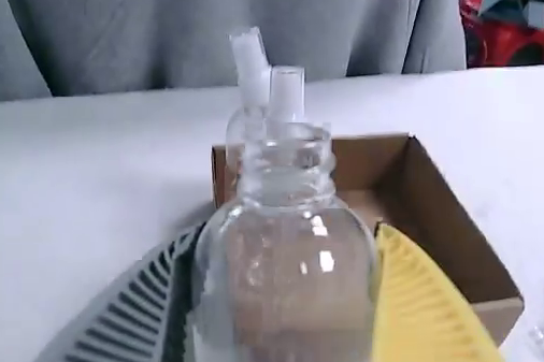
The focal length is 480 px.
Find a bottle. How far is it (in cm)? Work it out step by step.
Location: (285, 268)
Endpoints: (195, 260), (375, 260)
Size in pixels = 375 - 195 = 180 px
Physical size ≈ 4.0 cm
Depth = focal length · physical size / size in pixels = 480 · 4.0 / 180 = 10.7 cm
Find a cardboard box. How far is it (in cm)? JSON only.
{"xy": [387, 177], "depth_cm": 39.9}
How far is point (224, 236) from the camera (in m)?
0.107
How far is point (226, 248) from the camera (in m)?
0.106
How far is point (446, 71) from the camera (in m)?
0.565
